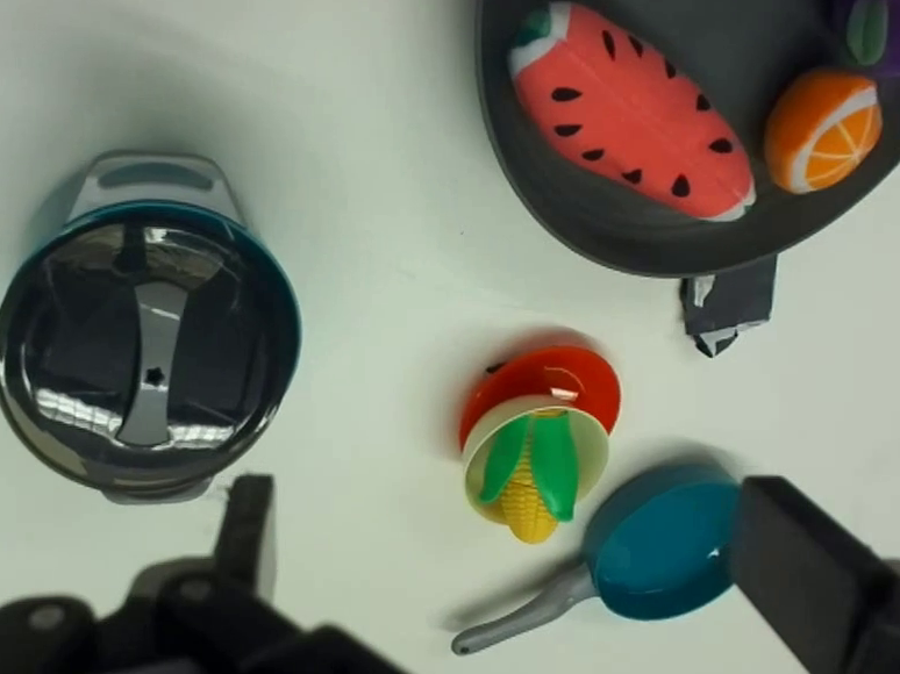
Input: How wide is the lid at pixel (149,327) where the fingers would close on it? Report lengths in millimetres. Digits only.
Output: 120
